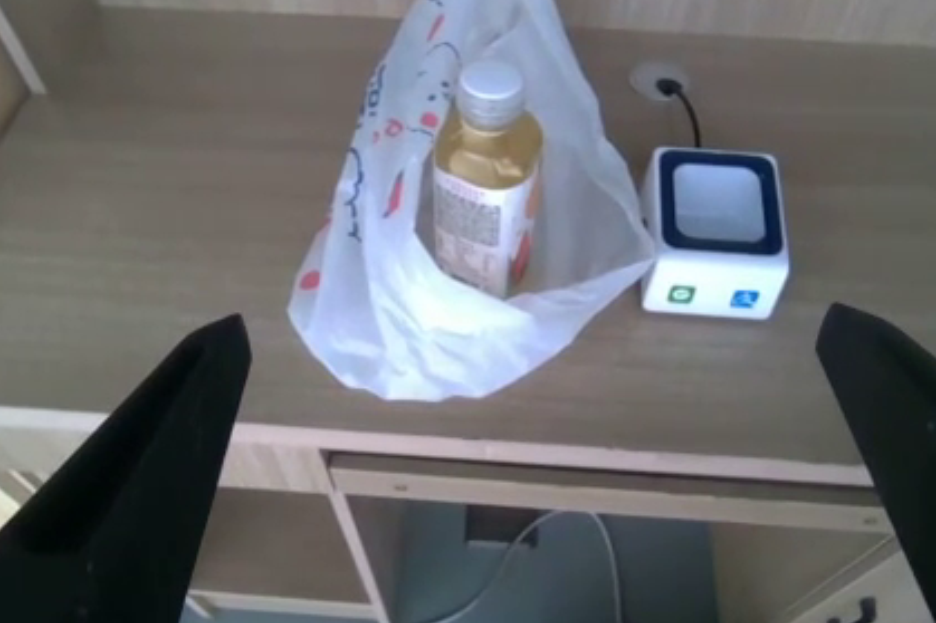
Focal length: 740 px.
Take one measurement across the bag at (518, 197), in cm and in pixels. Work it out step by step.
Real span: about 21.7 cm
Opposite edges: (354, 138), (652, 246)
Apparent span = sqrt((652 - 354)^2 + (246 - 138)^2) = 317 px
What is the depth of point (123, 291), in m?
0.555
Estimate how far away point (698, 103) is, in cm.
67.8
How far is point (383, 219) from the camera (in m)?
0.431
